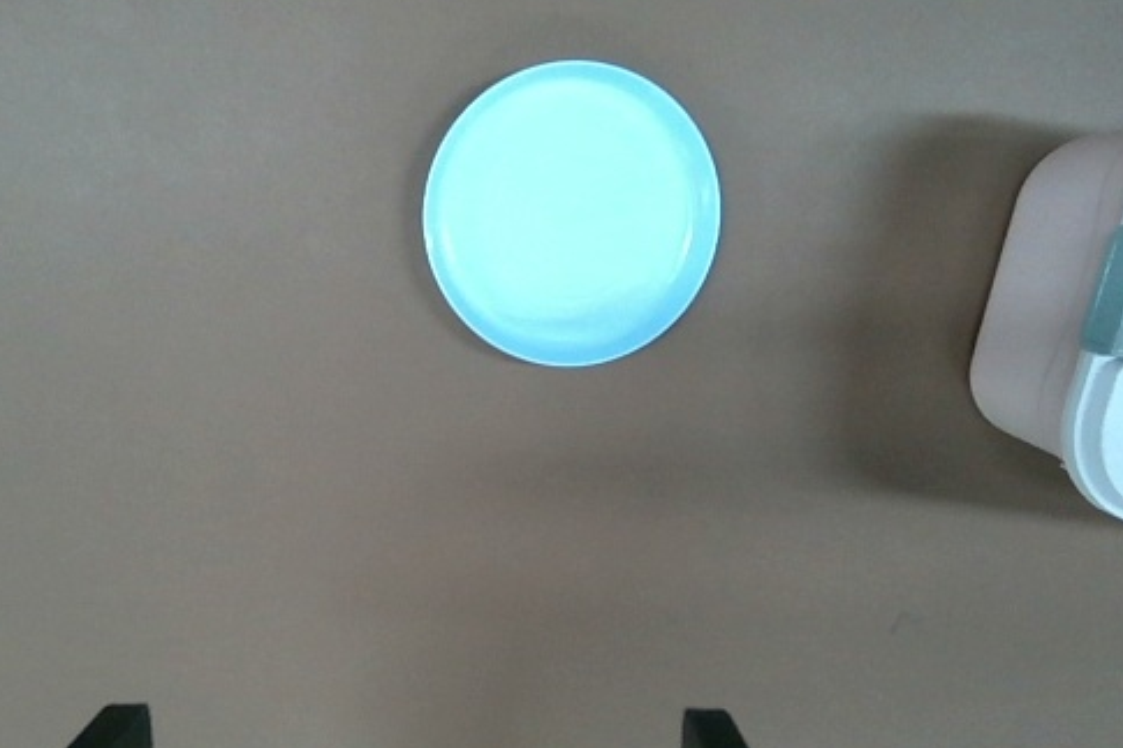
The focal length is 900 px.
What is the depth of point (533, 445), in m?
0.61
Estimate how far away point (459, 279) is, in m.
0.57
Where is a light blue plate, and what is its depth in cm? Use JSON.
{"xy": [570, 191], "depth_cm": 56.8}
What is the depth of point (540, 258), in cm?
57.6
